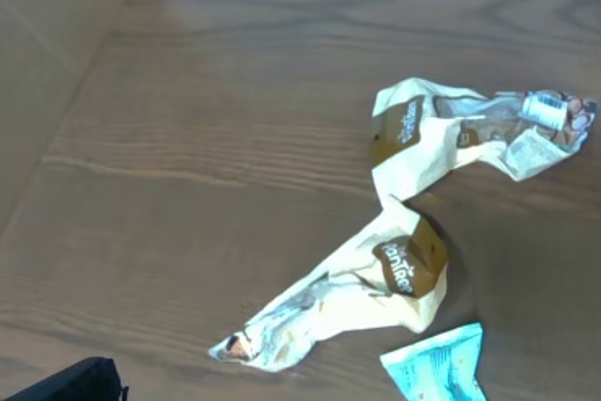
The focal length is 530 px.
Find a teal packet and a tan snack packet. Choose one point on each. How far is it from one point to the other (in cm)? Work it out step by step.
Teal packet: pixel (430, 367), depth ~ 40.3 cm
Tan snack packet: pixel (377, 284), depth ~ 44.2 cm
Difference across the image ~ 7.0 cm
Depth difference = 44.2 - 40.3 = 3.9 cm
Total distance = sqrt(difference across the image**2 + depth difference**2) = sqrt(7.0**2 + 3.9**2) = 8.0 cm
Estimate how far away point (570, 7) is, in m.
0.59
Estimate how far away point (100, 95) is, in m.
0.69
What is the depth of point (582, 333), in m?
0.43
